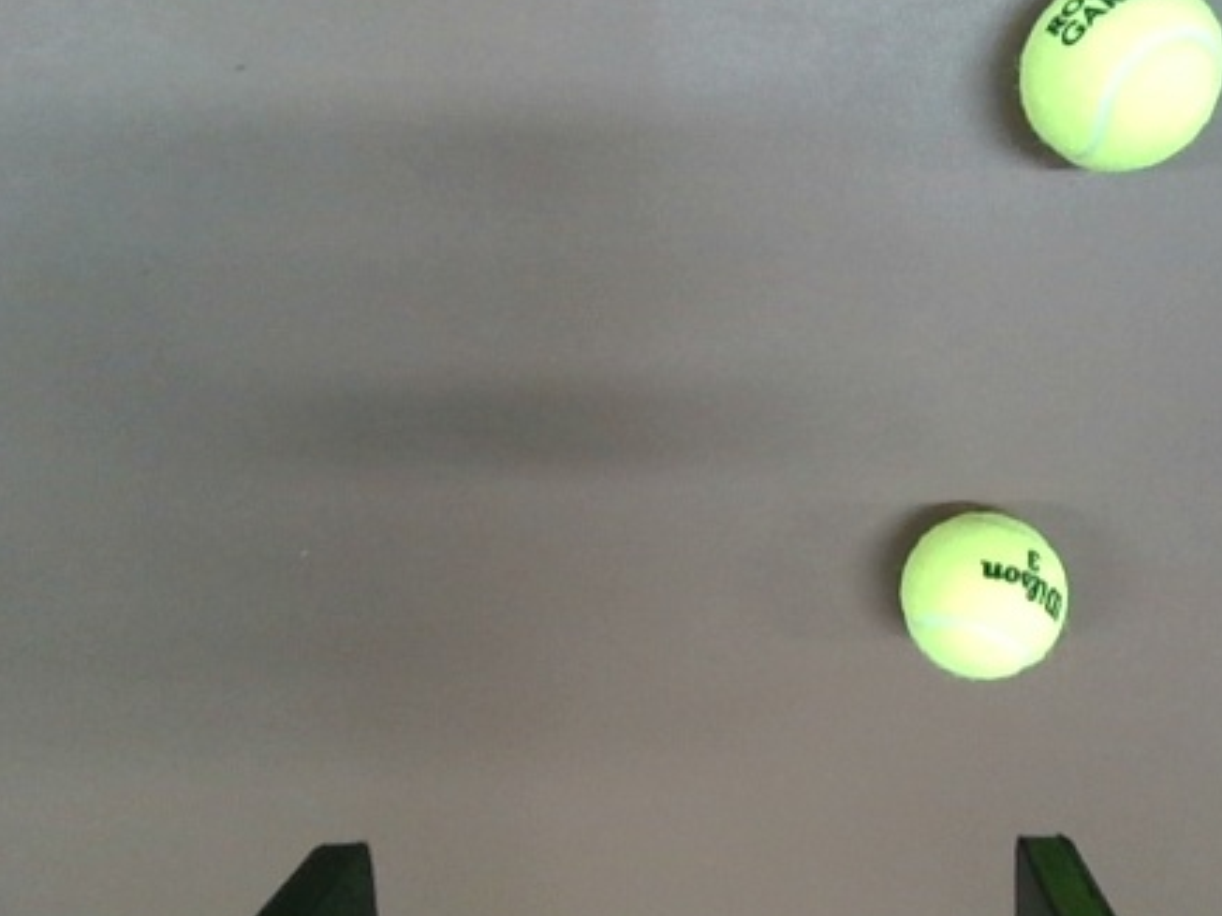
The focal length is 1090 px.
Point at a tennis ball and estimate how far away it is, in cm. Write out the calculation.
Pixel: (1119, 71)
Endpoints: (1035, 26), (1208, 113)
Size in pixels = sqrt((1208 - 1035)**2 + (113 - 26)**2) = 194 px
Physical size ~ 6.5 cm
Depth = focal length * physical size / size in pixels = 1090 * 6.5 / 194 = 36.5 cm
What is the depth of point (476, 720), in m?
0.509
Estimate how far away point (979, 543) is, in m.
0.431
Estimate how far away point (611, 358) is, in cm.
45.0
